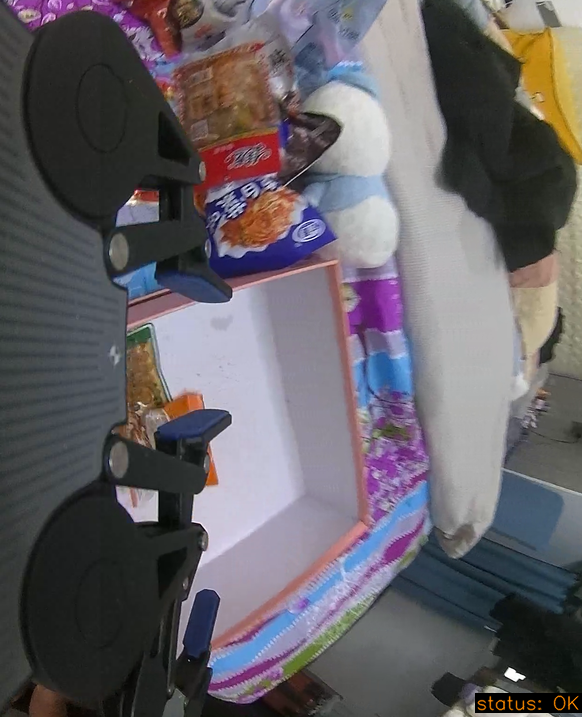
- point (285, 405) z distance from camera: 43.3 cm
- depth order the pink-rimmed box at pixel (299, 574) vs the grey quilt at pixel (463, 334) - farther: The grey quilt
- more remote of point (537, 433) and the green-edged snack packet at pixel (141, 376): Point (537, 433)
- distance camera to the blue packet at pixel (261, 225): 27.3 cm
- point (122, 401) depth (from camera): 6.3 cm
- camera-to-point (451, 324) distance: 56.2 cm
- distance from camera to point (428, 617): 168.1 cm
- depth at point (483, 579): 165.2 cm
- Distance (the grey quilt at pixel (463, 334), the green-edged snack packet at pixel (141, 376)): 54.8 cm
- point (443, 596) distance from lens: 168.1 cm
